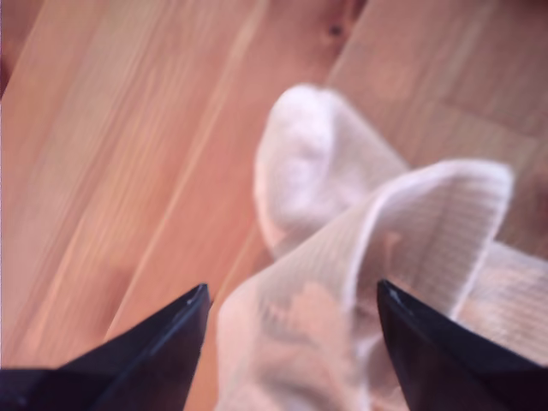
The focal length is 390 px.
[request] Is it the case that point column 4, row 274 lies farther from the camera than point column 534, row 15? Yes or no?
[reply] Yes
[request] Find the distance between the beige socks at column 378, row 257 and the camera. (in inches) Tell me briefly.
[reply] 6 inches, roughly.
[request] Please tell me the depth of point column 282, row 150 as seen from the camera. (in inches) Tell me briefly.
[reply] Maybe 6 inches.
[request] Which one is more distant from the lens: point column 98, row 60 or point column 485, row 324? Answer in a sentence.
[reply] Point column 98, row 60 is farther.
